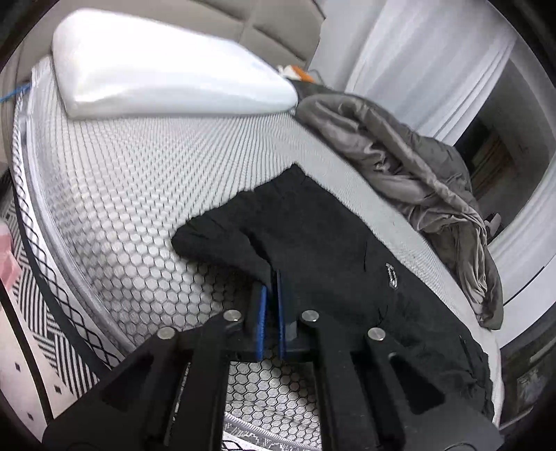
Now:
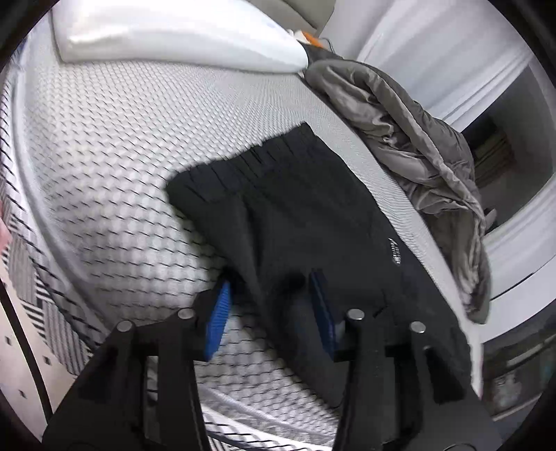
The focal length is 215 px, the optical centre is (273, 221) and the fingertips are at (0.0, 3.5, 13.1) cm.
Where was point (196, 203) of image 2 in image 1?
[200, 245]
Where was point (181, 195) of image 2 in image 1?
[186, 241]
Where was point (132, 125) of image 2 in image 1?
[137, 181]
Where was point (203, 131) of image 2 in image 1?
[199, 182]
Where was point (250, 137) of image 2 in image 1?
[243, 184]
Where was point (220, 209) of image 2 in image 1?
[222, 248]
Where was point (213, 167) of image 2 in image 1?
[210, 216]
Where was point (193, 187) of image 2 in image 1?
[195, 233]
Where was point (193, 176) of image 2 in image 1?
[193, 225]
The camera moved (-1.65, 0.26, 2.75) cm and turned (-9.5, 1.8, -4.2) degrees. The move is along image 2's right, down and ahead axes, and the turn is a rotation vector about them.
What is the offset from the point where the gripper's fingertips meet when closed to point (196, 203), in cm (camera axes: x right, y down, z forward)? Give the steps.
In image 1: (200, 245)
Lens distortion: small
Corrected for the turn = (200, 245) rotated by (9.5, -1.8, 4.2) degrees = (192, 204)
Parallax in x = 192 - 196 = -4 px, too small to triangulate
Estimated depth: about 13.7 cm
Right of the camera: about -5.1 cm
Down from the camera: about -1.2 cm
From the fingertips = (right, down, depth) - fingertips = (-5.1, -1.2, 13.7) - (0.0, 3.5, 13.1) = (-5.1, -4.7, 0.6) cm
Would closing now pinch that exact spot? no
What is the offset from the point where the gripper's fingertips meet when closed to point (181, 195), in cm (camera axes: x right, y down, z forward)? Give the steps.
In image 1: (186, 241)
Lens distortion: small
Corrected for the turn = (186, 241) rotated by (9.5, -1.8, 4.2) degrees = (178, 199)
Parallax in y = 199 - 195 = 4 px, too small to triangulate
Estimated depth: about 13.7 cm
Right of the camera: about -6.2 cm
Down from the camera: about -1.8 cm
From the fingertips = (right, down, depth) - fingertips = (-6.2, -1.8, 13.7) - (0.0, 3.5, 13.1) = (-6.2, -5.3, 0.6) cm
Would closing now pinch that exact spot? no
